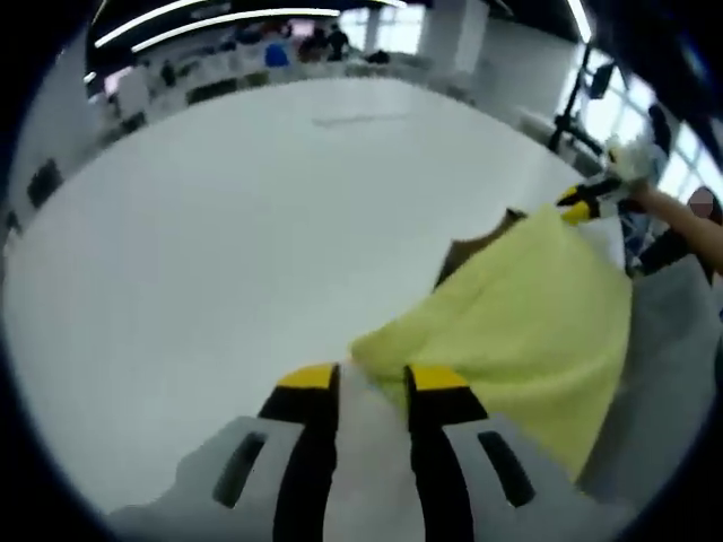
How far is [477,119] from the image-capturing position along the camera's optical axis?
2.019 feet

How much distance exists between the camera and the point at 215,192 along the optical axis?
22.5 centimetres

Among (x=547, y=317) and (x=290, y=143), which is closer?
(x=547, y=317)

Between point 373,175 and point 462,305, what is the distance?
0.599ft

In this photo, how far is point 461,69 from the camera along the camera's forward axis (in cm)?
283.6

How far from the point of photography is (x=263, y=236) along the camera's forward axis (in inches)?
7.53

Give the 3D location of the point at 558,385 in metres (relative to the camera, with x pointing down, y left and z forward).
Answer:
(0.096, -0.150, 0.128)

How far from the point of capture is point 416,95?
700mm

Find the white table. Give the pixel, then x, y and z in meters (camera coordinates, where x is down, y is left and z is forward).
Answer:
[226, 248], at (-0.013, 0.121, 0.178)

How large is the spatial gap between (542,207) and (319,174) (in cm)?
32.4

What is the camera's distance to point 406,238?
209 millimetres

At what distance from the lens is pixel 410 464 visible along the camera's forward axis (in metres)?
0.098

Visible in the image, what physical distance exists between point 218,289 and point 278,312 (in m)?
0.053

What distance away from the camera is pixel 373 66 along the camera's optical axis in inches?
74.88

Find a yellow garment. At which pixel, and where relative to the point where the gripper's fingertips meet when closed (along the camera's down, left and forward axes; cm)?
(520, 328), offset (0.0, -12.3, 3.6)

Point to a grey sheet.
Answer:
(667, 373)

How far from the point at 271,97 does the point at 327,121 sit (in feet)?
1.068

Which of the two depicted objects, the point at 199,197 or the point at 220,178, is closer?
the point at 199,197

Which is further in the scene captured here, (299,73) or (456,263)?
(299,73)

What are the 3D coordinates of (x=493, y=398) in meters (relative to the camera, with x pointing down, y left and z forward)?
(0.086, -0.080, 0.123)
